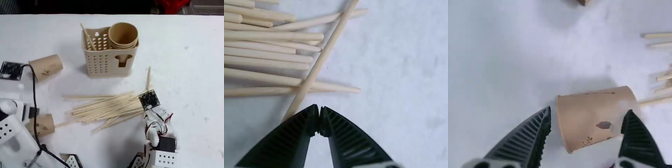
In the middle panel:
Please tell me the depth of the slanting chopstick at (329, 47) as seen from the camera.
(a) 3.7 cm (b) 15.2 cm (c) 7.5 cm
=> (b) 15.2 cm
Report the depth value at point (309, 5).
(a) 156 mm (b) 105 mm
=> (a) 156 mm
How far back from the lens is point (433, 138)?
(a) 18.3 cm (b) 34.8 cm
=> (a) 18.3 cm
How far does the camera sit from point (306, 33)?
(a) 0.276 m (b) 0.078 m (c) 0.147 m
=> (c) 0.147 m
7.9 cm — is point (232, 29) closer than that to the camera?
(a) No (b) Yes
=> (a) No
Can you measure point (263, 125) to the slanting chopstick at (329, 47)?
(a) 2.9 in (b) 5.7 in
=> (a) 2.9 in
